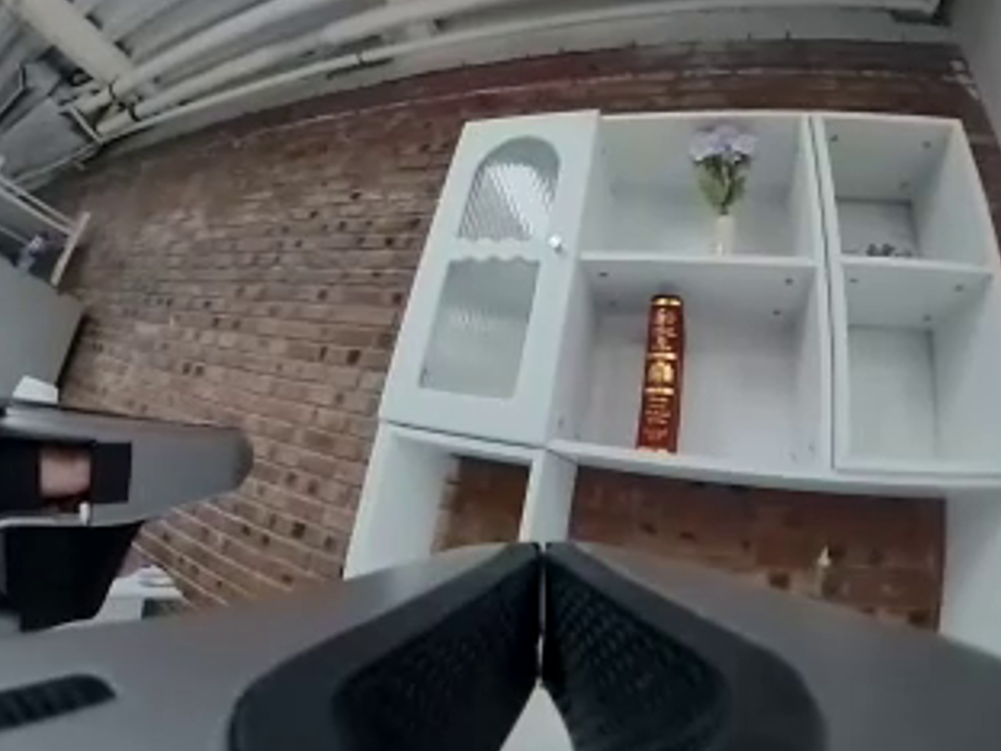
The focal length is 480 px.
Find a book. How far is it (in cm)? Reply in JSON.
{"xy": [659, 367], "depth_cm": 76.7}
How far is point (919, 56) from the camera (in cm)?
109.1
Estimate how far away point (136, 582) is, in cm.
90.2
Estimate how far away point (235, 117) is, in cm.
214.5
